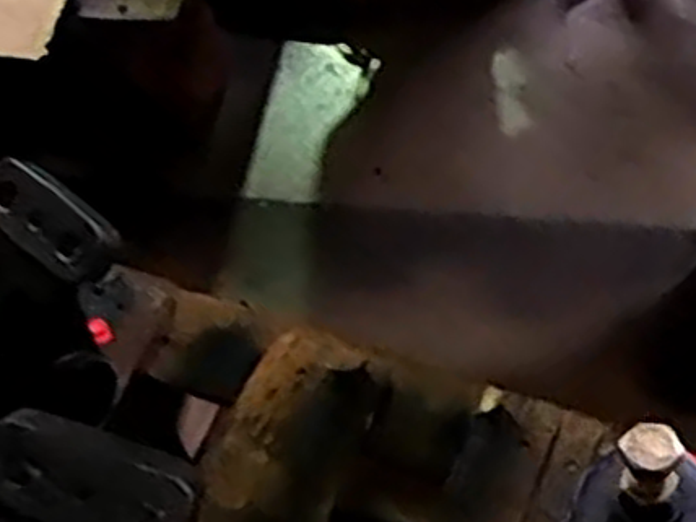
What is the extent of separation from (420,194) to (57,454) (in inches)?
19.63

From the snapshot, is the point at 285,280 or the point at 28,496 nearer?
the point at 28,496

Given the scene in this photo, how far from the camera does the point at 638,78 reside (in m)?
0.918

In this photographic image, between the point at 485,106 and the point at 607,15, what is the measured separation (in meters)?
0.150

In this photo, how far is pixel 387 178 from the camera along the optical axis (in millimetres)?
887

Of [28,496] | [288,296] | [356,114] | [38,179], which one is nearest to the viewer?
[28,496]

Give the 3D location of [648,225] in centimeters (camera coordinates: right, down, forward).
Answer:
(23.0, -2.7, 84.4)

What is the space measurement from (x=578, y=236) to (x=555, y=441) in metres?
0.267

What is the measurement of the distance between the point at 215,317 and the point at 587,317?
264mm

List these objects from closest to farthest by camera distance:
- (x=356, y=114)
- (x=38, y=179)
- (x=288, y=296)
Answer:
(x=38, y=179) → (x=288, y=296) → (x=356, y=114)

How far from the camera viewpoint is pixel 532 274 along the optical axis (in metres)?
0.823

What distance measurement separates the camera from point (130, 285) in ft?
2.267

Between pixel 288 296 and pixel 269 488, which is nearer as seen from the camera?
pixel 269 488

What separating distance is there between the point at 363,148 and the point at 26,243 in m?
0.385

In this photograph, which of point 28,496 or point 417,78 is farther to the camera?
point 417,78

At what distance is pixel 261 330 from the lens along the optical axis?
69.4cm

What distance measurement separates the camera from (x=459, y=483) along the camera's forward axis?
615 millimetres

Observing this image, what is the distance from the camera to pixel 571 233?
850mm

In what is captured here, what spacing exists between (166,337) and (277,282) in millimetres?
160

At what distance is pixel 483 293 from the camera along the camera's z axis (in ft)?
2.661

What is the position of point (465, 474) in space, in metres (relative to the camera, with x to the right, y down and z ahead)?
(0.065, 0.118, 0.616)

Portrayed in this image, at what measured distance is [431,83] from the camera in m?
0.939

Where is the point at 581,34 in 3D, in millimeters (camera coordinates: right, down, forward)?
(200, -194, 947)
